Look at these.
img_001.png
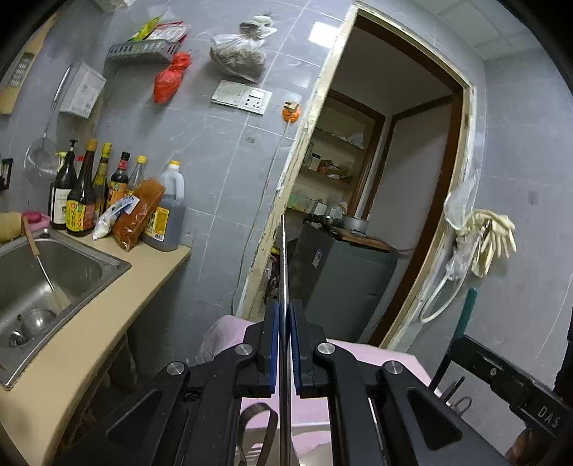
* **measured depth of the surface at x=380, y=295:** 124.1 centimetres
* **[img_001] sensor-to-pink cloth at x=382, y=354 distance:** 43.2 centimetres
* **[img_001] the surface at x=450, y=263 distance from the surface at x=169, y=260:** 93.6 centimetres
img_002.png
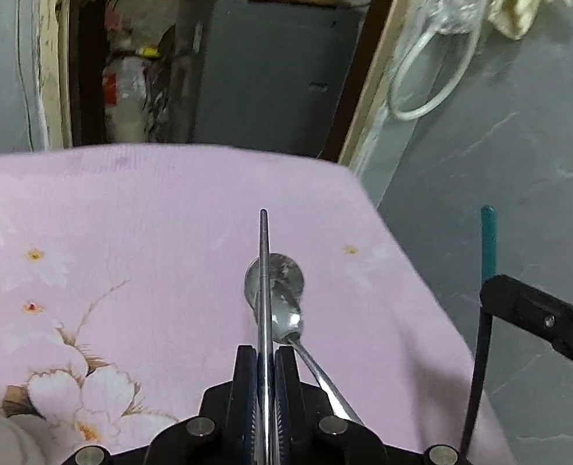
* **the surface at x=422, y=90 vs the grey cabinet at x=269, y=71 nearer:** the surface at x=422, y=90
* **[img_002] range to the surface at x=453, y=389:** 22.7 centimetres
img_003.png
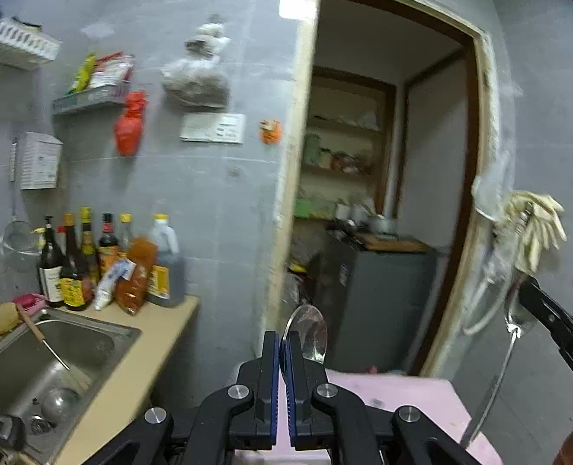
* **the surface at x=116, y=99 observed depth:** 57.1 centimetres
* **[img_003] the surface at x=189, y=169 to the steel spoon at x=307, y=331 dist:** 65.6 centimetres
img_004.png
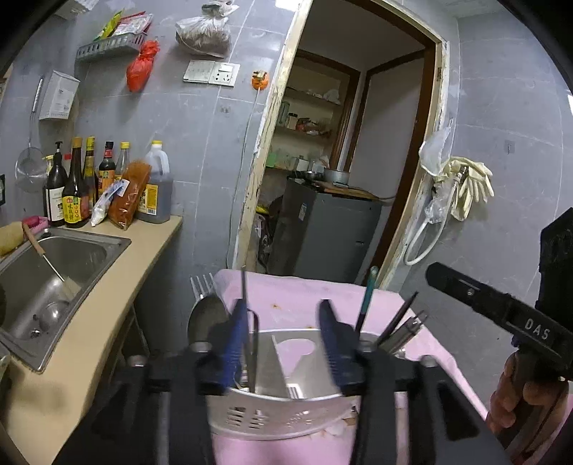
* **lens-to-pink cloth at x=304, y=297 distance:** 43.9 centimetres
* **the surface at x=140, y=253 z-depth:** 42.9 centimetres
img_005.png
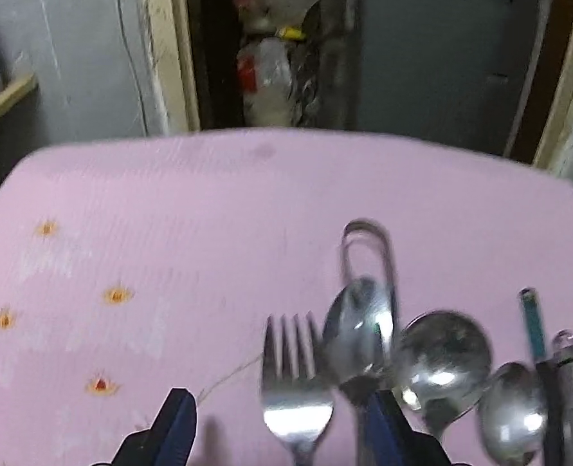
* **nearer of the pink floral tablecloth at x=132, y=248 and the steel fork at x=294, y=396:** the steel fork
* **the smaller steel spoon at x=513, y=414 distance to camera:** 12.6 centimetres
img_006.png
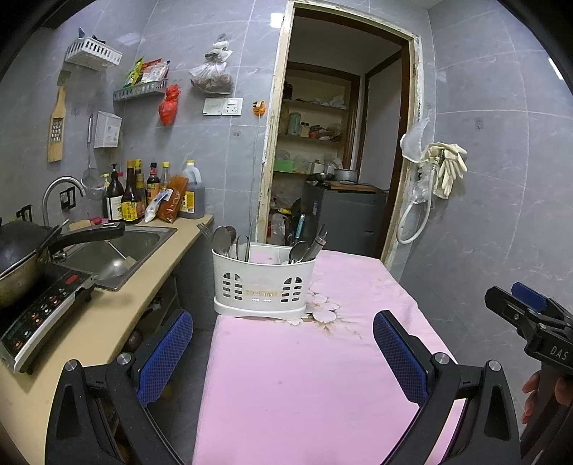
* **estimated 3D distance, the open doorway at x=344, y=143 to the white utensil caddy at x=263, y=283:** 209.0 centimetres
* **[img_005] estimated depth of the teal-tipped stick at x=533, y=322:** 17.1 centimetres
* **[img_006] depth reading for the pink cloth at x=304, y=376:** 29.7 centimetres
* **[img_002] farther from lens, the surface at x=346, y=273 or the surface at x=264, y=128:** the surface at x=264, y=128
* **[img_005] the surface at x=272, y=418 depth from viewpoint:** 13.7 centimetres
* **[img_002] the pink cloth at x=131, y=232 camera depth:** 26.0 centimetres
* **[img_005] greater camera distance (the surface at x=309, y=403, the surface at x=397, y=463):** the surface at x=309, y=403
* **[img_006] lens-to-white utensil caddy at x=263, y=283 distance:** 37.1 centimetres
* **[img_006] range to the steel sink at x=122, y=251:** 68.9 centimetres
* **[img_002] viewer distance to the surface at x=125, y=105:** 135.9 centimetres
